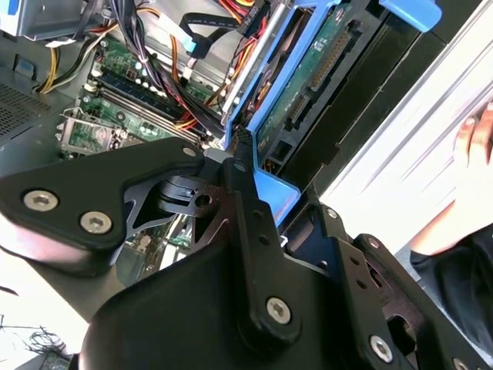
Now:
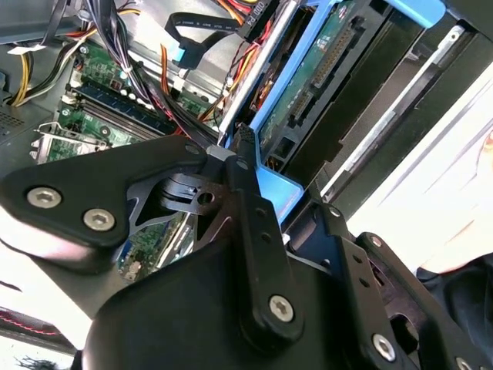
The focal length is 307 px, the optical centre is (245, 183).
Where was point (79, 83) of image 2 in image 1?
[100, 73]
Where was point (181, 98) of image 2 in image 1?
[189, 86]
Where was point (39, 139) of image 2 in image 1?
[64, 123]
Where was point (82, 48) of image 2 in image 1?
[102, 42]
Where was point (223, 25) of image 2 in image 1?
[226, 22]
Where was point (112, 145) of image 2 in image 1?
[127, 129]
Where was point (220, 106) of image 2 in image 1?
[223, 94]
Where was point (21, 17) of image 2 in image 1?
[59, 16]
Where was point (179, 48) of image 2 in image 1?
[191, 41]
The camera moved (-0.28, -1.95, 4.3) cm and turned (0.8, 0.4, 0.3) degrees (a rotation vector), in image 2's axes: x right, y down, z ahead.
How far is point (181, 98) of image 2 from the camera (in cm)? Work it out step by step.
In image 1: (189, 86)
Lens distortion: small
Corrected for the turn = (189, 86) rotated by (-0.8, -0.4, -0.3) degrees = (187, 91)
Disparity in y = 91 − 98 = -7 px, too small to triangulate
Depth by eye ≈ 32.8 cm
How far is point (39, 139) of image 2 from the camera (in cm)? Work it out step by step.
In image 1: (64, 123)
Lens distortion: small
Corrected for the turn = (64, 123) rotated by (-0.8, -0.4, -0.3) degrees = (61, 128)
Disparity in x = 61 − 39 = 22 px
Pixels from centre = 61 − 245 = -184 px
Depth = (focal length × move right − pixels from centre × move ahead) / disparity = (307 × (-0.28) − (-184) × 4.3) / 22 = (-85.96 − (-791.2)) / 22 = 705.24 / 22 = 32.1 cm
